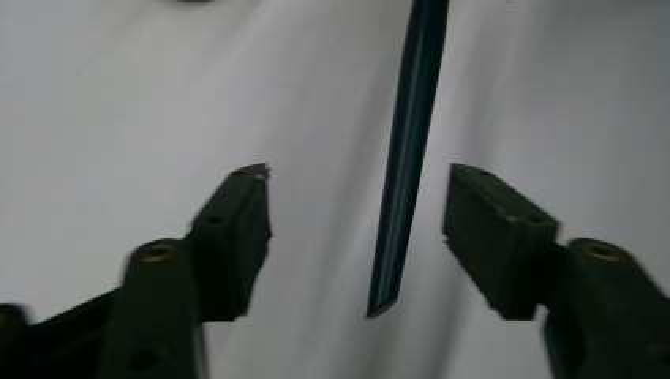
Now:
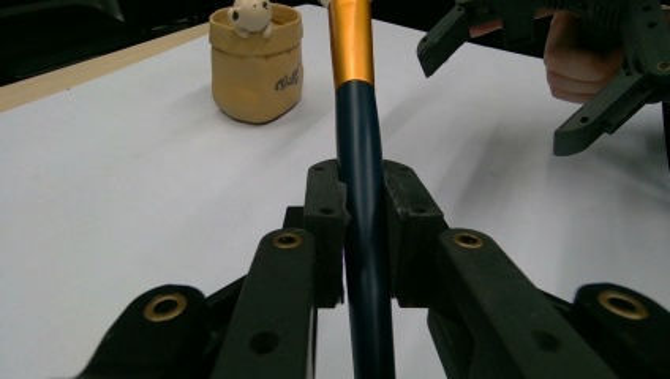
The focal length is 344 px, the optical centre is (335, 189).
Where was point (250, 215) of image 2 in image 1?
[217, 115]
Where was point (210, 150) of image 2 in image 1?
[156, 45]
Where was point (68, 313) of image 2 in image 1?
[54, 257]
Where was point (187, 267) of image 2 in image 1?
[160, 188]
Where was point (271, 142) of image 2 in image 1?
[224, 19]
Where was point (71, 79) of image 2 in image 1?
out of view
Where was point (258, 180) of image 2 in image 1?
[218, 71]
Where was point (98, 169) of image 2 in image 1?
[37, 96]
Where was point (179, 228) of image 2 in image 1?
[142, 146]
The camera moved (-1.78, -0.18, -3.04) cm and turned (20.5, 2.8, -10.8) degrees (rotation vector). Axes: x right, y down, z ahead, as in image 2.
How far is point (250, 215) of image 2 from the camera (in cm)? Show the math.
In image 1: (217, 115)
Lens distortion: small
Corrected for the turn = (217, 115) rotated by (-20.5, -2.8, 10.8) degrees = (205, 216)
Disparity in x = 205 - 250 = -45 px
Pixels from centre = 205 - 335 = -130 px
Depth = (focal length · move right - pixels from centre · move ahead) / disparity = (344 · (-1.78) - (-130) · (-3.04)) / (-45) = (-612.32 - 395.2) / (-45) = -1007.52 / (-45) = 22.4 cm
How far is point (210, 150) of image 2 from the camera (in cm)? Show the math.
In image 1: (156, 45)
Lens distortion: small
Corrected for the turn = (156, 45) rotated by (-20.5, -2.8, 10.8) degrees = (169, 144)
Disparity in x = 169 - 210 = -41 px
Pixels from centre = 169 - 335 = -166 px
Depth = (focal length · move right - pixels from centre · move ahead) / disparity = (344 · (-1.78) - (-166) · (-3.04)) / (-41) = (-612.32 - 504.64) / (-41) = -1116.96 / (-41) = 27.2 cm
